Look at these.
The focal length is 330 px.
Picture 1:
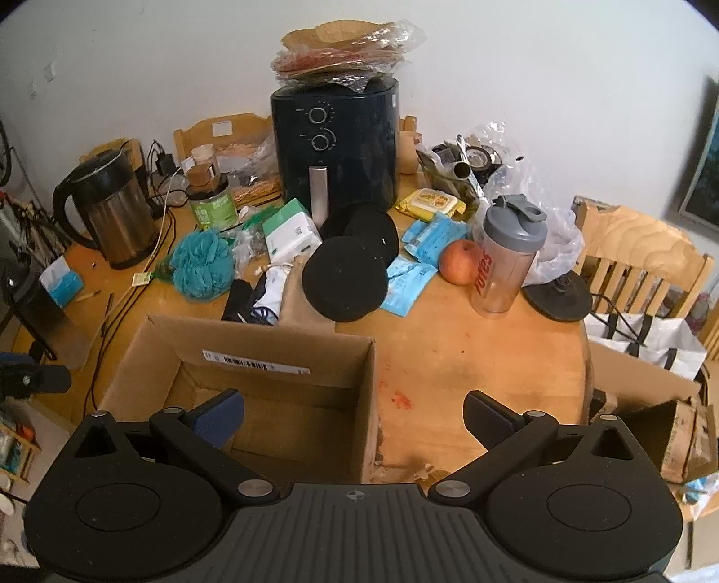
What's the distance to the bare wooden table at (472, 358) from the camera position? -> The depth of the bare wooden table at (472, 358) is 0.476 metres.
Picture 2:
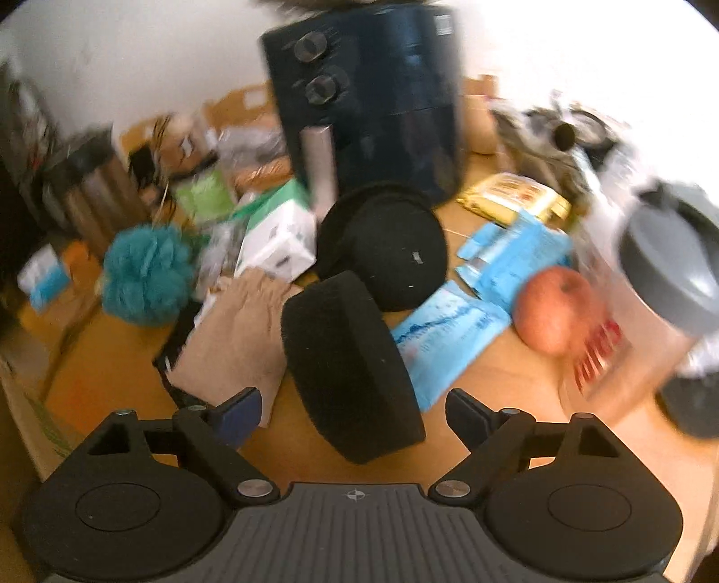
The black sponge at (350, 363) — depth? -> The estimated depth of the black sponge at (350, 363) from the camera is 0.158 metres.
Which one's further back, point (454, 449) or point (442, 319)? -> Measured from the camera, the farther of point (454, 449) and point (442, 319) is point (442, 319).
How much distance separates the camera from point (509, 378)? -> Seen from the camera, point (509, 378) lies at a depth of 0.269 metres.
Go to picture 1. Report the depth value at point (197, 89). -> The estimated depth of point (197, 89) from the camera is 0.848 metres.
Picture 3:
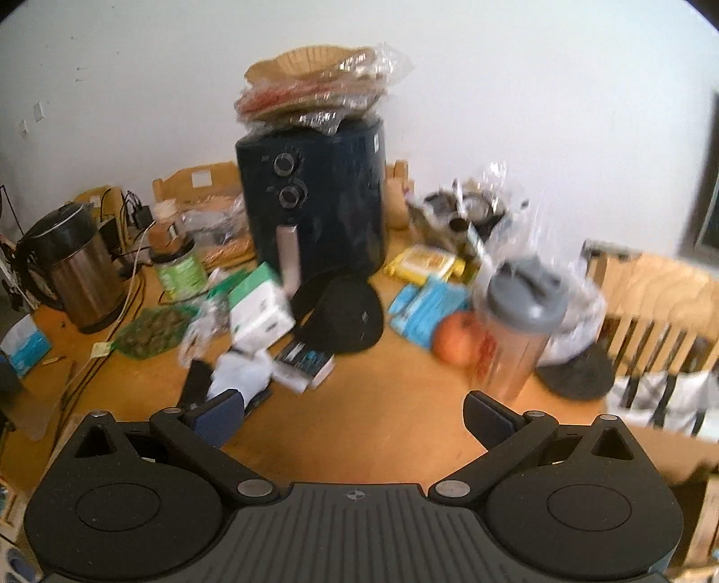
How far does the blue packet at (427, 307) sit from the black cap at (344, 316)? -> The black cap at (344, 316) and the blue packet at (427, 307) sit about 0.134 metres from each other.
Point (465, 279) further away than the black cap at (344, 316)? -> Yes.
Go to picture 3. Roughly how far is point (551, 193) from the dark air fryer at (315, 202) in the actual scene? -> Going straight from point (551, 193) to the dark air fryer at (315, 202) covers 0.655 metres.
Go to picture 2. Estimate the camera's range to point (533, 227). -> Point (533, 227) is at a depth of 0.330 metres.
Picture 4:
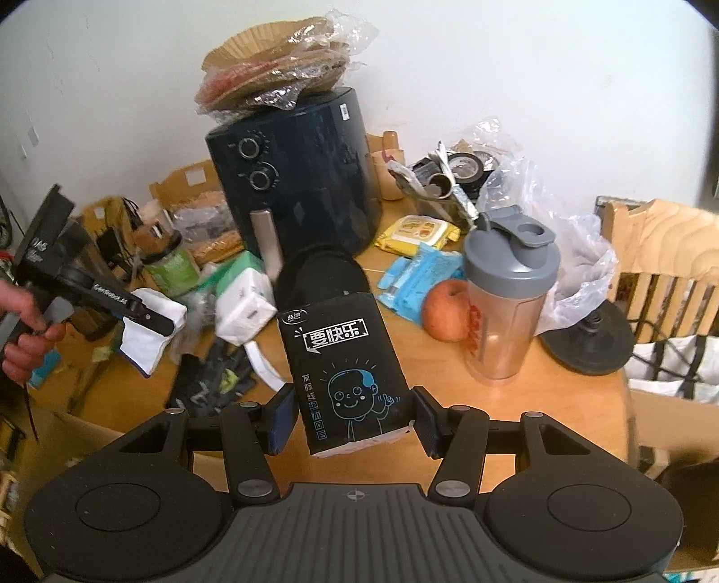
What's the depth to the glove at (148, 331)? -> In this image, the depth of the glove at (148, 331) is roughly 0.309 metres.
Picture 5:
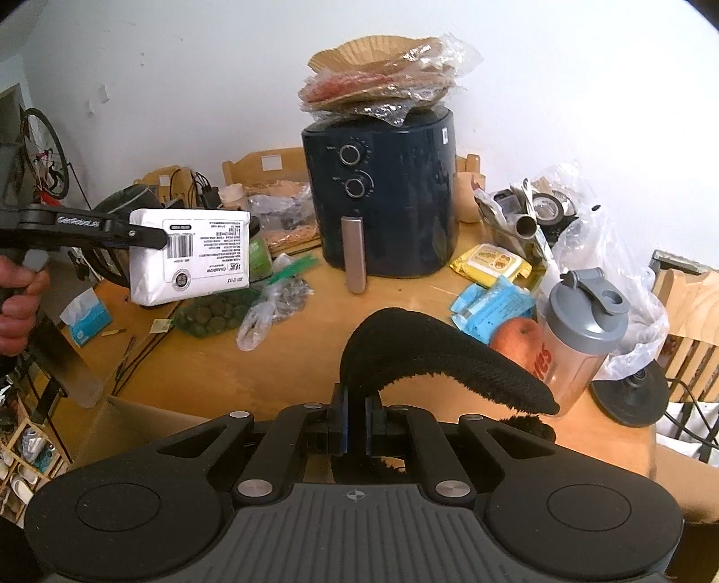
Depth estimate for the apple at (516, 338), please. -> The depth of the apple at (516, 338) is 0.404 metres.
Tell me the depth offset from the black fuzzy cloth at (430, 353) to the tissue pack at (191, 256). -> The distance from the camera to the tissue pack at (191, 256) exceeds that to the black fuzzy cloth at (430, 353) by 0.177 metres.
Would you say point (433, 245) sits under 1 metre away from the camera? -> Yes.
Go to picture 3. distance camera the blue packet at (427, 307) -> From the lens, the blue packet at (427, 307) is about 0.520 metres away.
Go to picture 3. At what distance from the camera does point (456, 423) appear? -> Point (456, 423) appears at a camera distance of 0.402 metres.
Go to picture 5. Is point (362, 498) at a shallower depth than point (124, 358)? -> Yes.
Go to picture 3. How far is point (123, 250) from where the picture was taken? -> Relative to the camera, point (123, 250) sits at a depth of 0.742 metres.
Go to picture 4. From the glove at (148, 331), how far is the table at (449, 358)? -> The table at (449, 358) lies at a distance from the glove at (148, 331) of about 0.353 metres.
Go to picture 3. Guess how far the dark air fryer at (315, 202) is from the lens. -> The z-distance from the camera to the dark air fryer at (315, 202) is 0.506 metres.
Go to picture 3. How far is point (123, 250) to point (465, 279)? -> The distance of point (123, 250) from point (465, 279) is about 0.846 metres.
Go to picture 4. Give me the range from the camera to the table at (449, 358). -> Measured from the camera, the table at (449, 358) is 0.409 metres away.
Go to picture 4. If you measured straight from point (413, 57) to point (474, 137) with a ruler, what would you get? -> distance from point (413, 57) to point (474, 137) is roughly 0.250 metres
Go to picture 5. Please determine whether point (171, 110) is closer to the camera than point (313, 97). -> No.
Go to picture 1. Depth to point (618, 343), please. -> Point (618, 343) sits 0.526 metres from the camera.
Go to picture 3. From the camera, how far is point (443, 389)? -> The image puts point (443, 389) at a depth of 0.443 metres.
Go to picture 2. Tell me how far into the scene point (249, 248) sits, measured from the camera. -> From where the picture was taken, point (249, 248) is about 0.365 metres away.
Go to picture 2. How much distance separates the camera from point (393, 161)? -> Point (393, 161) appears at a camera distance of 0.373 metres.
